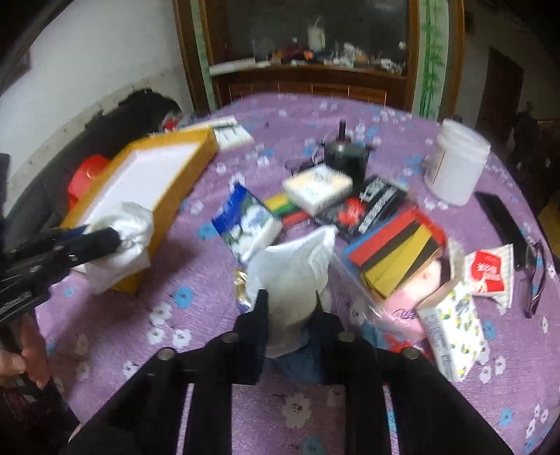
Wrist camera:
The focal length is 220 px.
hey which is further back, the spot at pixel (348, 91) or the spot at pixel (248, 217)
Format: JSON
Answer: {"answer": "spot at pixel (348, 91)"}
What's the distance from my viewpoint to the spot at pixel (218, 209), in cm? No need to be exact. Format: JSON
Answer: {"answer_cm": 26}
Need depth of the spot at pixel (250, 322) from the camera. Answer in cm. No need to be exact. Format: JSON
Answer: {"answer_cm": 9}
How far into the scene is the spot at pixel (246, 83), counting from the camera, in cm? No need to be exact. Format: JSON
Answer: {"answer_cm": 105}
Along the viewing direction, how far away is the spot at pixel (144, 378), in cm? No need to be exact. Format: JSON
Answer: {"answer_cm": 5}
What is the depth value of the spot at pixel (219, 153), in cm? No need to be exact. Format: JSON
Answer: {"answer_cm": 36}
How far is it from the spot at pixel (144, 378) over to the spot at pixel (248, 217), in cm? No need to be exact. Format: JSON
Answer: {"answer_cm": 15}
